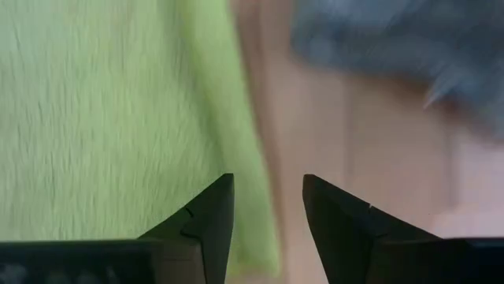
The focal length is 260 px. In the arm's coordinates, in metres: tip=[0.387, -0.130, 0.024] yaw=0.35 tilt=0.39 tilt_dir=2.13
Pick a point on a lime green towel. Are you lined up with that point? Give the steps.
Lime green towel: at (127, 121)
Where the gripper would land: (277, 178)
Gap right in the picture: about -0.086 m
Gap up in the picture: about 0.032 m
Picture right, in the arm's axes = (cos(yaw), sin(yaw)) = (cos(0.35), sin(0.35)) = (0.939, 0.343)
Picture up, in the arm's axes = (-sin(yaw), cos(yaw)) = (-0.343, 0.939)
Move = gap right * picture right + gap up * picture up = -0.086 * (0.939, 0.343) + 0.032 * (-0.343, 0.939) = (-0.092, 0.001) m
New position = tip + move = (0.387, -0.130) + (-0.092, 0.001) = (0.295, -0.129) m
Length of the move = sqrt((-0.092)^2 + 0.001^2) = 0.092 m
Lined up (within 0.02 m)? 0.092 >= 0.02, so no
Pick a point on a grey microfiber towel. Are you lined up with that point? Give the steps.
Grey microfiber towel: at (431, 40)
Where the gripper would land: (277, 178)
Gap right in the picture: about 0.077 m
Gap up in the picture: about 0.070 m
Picture right, in the arm's axes = (cos(yaw), sin(yaw)) = (cos(0.35), sin(0.35)) = (0.939, 0.343)
Picture up, in the arm's axes = (-sin(yaw), cos(yaw)) = (-0.343, 0.939)
Move = gap right * picture right + gap up * picture up = 0.077 * (0.939, 0.343) + 0.070 * (-0.343, 0.939) = (0.048, 0.092) m
New position = tip + move = (0.387, -0.130) + (0.048, 0.092) = (0.435, -0.038) m
Length of the move = sqrt(0.048^2 + 0.092^2) = 0.104 m
Lined up (within 0.02 m)? 0.104 >= 0.02, so no
